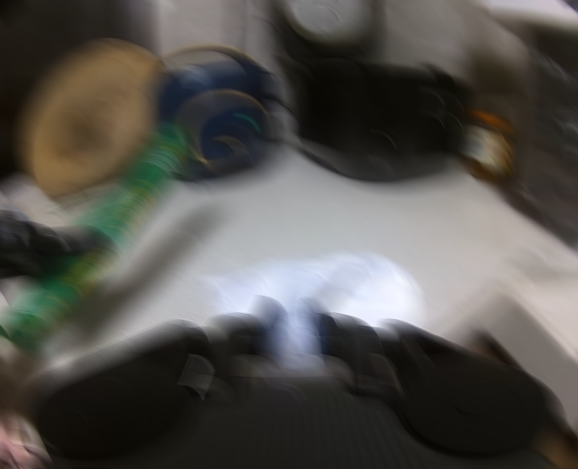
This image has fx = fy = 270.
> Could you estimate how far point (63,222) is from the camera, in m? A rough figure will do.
It's 0.38m away.
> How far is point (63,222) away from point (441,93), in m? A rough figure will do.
0.67m
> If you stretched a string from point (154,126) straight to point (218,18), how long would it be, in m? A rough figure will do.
Somewhere around 0.32m.
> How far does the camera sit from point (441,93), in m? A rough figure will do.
0.28m or so.
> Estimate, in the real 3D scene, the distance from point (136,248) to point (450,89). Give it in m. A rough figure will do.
I'd say 0.46m.
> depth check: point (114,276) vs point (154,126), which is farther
Point (154,126) lies farther out.
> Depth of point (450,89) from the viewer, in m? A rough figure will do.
Somewhere near 0.28m.
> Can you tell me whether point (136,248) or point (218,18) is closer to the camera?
I'd say point (136,248).
